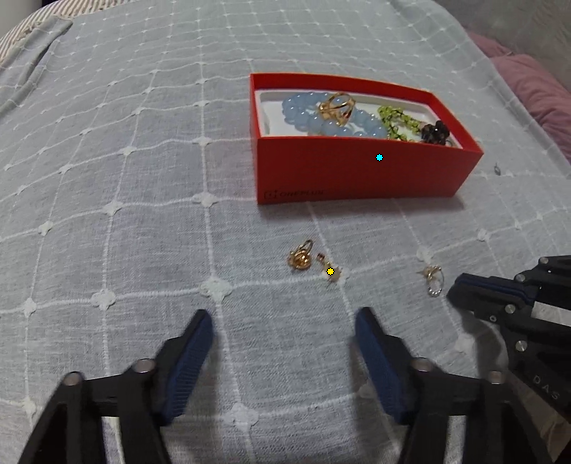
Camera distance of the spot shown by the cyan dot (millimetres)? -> 155 millimetres.
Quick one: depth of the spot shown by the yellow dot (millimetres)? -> 149 millimetres.
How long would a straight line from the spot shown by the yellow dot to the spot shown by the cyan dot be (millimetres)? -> 80 millimetres.
